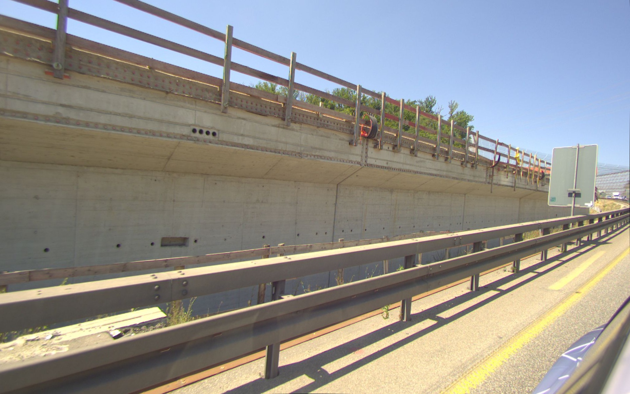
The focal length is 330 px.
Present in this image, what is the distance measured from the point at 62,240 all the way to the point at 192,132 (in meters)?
2.98

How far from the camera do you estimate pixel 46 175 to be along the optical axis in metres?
5.73

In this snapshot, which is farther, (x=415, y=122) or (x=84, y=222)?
(x=415, y=122)

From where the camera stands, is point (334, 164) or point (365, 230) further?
point (365, 230)

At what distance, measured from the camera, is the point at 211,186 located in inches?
305

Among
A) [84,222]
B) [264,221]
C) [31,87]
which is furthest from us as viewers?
[264,221]

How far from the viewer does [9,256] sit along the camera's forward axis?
544 cm

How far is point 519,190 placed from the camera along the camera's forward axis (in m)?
21.7

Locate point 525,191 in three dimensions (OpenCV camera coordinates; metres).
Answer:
(14.90, -0.09, 22.61)

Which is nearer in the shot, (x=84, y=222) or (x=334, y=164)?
(x=84, y=222)

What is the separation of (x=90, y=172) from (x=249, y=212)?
3.58m

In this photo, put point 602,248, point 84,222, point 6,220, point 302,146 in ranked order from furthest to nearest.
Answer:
point 602,248 → point 302,146 → point 84,222 → point 6,220

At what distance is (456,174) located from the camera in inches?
553

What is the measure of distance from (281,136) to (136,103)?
10.4 ft

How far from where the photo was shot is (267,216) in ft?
29.1

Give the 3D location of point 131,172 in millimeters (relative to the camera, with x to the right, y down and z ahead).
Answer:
(-3647, -398, 6612)

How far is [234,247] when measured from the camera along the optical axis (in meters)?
8.20

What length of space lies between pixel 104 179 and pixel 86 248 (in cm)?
130

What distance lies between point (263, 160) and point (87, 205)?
3653 mm

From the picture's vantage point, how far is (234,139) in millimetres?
6966

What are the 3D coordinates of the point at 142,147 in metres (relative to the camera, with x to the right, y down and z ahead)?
(-3.15, -0.82, 6.09)

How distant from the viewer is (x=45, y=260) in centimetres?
575

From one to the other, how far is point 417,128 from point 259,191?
6.29 metres
